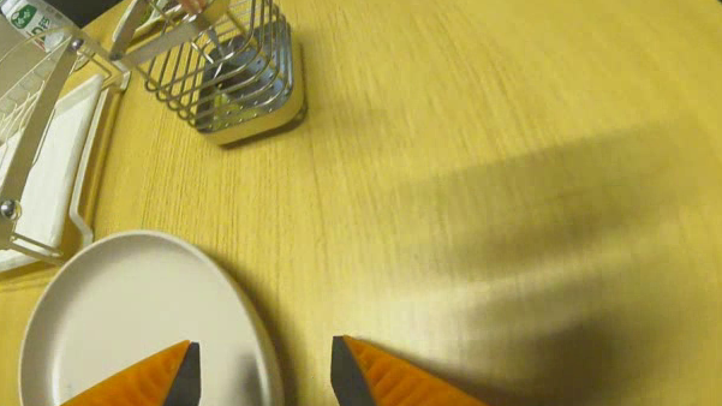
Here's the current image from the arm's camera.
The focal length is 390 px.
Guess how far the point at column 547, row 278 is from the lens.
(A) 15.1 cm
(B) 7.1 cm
(A)
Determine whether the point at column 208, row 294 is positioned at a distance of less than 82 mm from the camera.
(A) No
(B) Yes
(A)
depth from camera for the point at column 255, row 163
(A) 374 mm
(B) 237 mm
(B)
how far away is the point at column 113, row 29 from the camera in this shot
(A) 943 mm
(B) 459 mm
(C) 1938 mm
(B)
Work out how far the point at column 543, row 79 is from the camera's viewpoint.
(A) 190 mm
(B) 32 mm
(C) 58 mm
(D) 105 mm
(A)
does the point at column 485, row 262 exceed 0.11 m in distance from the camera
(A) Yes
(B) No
(A)
